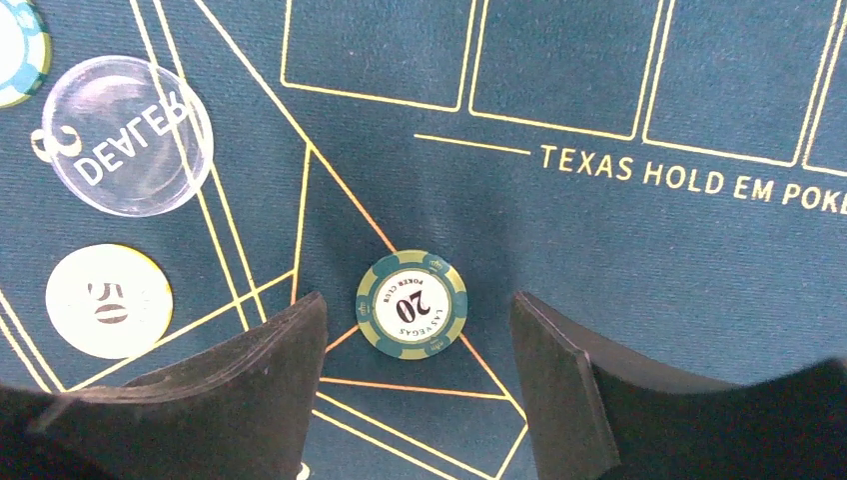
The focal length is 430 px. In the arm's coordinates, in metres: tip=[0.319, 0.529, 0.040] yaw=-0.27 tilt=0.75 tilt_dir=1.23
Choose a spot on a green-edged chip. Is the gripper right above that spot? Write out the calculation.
Green-edged chip: pixel (410, 294)
Spot straight below the gripper: (417, 295)
Offset right in the image ≈ -0.003 m
Offset up in the image ≈ 0.000 m
Image right, in the arm's axes = (cos(yaw), sin(yaw)) = (cos(-0.27), sin(-0.27)) = (0.964, -0.267)
Image up, in the arm's axes = (-sin(yaw), cos(yaw)) = (0.267, 0.964)
Move = offset right · image right + offset up · image up = -0.003 · (0.964, -0.267) + 0.000 · (0.267, 0.964) = (-0.003, 0.001) m
Target = tip + move = (0.319, 0.529) + (-0.003, 0.001) = (0.316, 0.530) m
Length of the move = √((-0.003)² + 0.001²) = 0.003 m
Lined up (within 0.02 m)? 0.003 < 0.02, so yes
